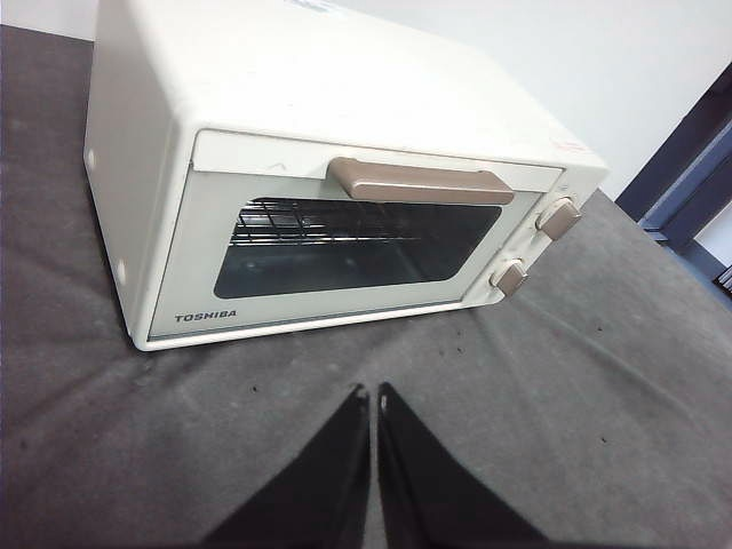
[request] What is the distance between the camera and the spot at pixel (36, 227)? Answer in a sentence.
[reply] The spot at pixel (36, 227) sits about 41 cm away.
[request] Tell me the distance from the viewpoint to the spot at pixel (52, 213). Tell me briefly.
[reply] About 43 cm from the camera.
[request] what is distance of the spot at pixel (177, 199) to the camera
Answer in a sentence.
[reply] I'd estimate 27 cm.
